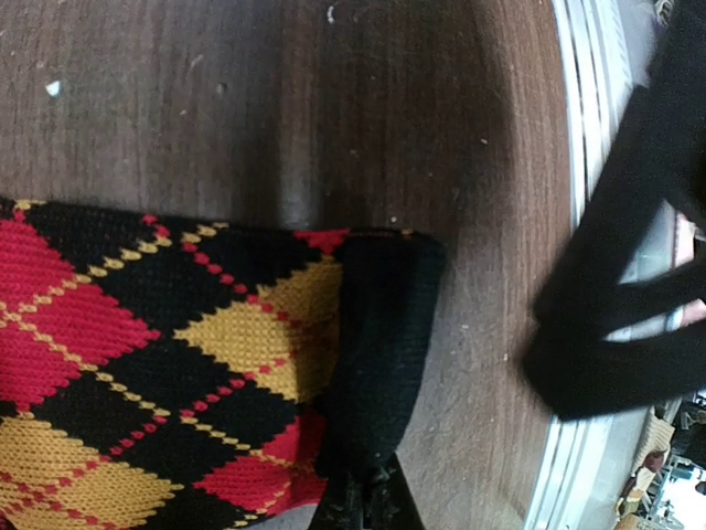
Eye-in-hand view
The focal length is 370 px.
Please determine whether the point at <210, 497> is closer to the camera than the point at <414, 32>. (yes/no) Yes.
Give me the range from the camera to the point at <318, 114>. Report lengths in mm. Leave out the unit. 84
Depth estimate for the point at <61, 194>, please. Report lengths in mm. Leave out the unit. 54
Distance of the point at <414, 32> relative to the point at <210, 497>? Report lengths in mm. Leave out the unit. 139
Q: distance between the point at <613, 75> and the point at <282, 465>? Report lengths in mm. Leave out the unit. 295
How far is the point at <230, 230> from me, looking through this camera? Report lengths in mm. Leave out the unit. 71
